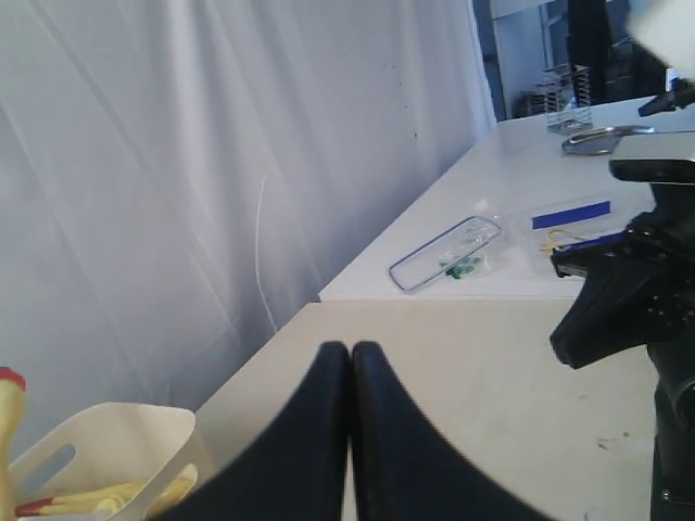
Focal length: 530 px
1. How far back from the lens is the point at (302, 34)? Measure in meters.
Approx. 1.380 m
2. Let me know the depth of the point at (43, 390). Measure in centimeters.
Approx. 84.9 cm
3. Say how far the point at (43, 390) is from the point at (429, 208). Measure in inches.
Approx. 40.6 in
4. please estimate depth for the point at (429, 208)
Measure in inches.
Approx. 60.0 in
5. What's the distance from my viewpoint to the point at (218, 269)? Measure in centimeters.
Approx. 113.8 cm
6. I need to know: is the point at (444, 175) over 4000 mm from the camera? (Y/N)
N
